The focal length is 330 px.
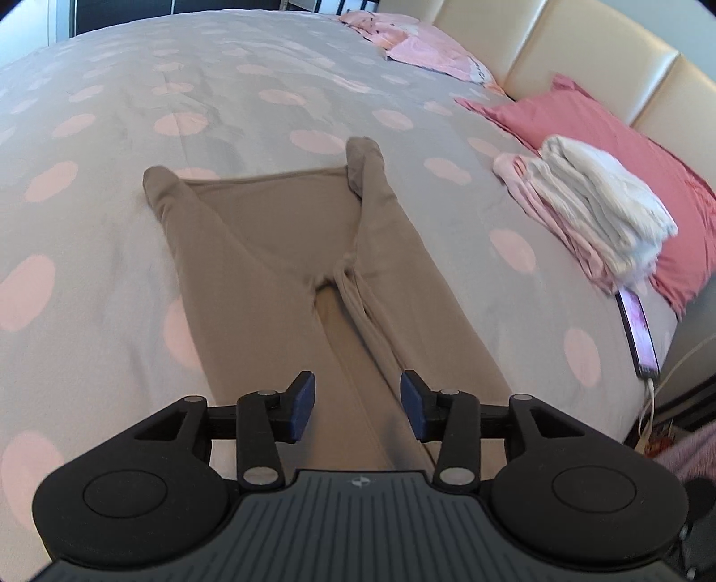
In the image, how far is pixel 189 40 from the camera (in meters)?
0.566

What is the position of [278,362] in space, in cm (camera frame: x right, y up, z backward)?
(-5.3, -4.0, -20.6)

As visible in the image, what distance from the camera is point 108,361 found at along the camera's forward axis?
0.552ft

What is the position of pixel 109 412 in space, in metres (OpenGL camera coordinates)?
(-0.153, -0.068, -0.152)

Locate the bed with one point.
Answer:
[112,81]

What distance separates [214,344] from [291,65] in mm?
608

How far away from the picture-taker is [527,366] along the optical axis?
0.268m

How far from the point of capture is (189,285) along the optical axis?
211 mm

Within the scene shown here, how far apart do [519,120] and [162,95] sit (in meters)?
0.719

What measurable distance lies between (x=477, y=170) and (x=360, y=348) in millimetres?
364

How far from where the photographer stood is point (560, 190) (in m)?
0.393

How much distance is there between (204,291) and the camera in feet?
0.702

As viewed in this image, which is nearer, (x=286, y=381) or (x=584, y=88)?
(x=286, y=381)

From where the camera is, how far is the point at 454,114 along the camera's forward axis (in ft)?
1.954

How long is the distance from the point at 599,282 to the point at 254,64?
2.322ft

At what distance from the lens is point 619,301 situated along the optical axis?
1.261ft

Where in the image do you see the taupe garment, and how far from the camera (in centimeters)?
[278, 251], 25.8 centimeters

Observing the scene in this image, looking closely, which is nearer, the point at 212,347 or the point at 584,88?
the point at 212,347

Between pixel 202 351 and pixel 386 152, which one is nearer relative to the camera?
pixel 202 351
